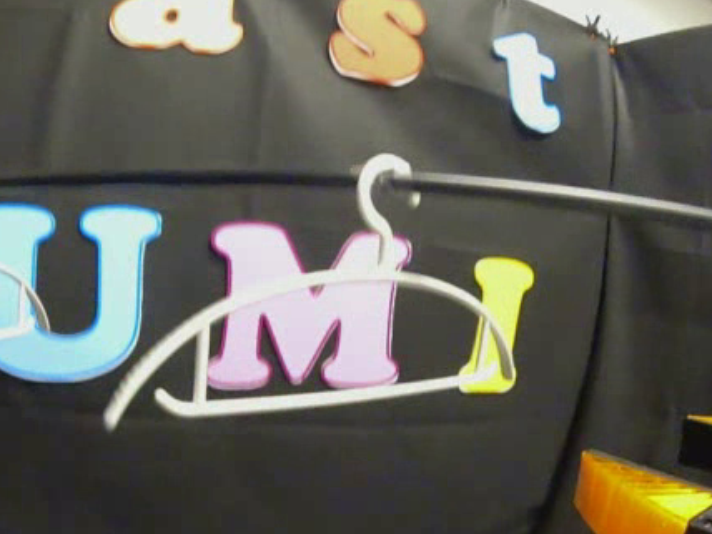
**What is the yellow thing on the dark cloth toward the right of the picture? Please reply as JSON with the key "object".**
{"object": "a yellow letter I"}

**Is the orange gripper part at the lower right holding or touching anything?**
No, the part of the gripper in view doesn't appear to be holding or touching anything.

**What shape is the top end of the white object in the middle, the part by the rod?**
It is curved into a hook.

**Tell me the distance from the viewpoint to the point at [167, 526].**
77.6 cm

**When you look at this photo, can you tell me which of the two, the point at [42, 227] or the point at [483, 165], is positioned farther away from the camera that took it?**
the point at [483, 165]

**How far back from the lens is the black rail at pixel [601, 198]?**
35.7 cm

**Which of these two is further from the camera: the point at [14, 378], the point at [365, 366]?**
the point at [365, 366]

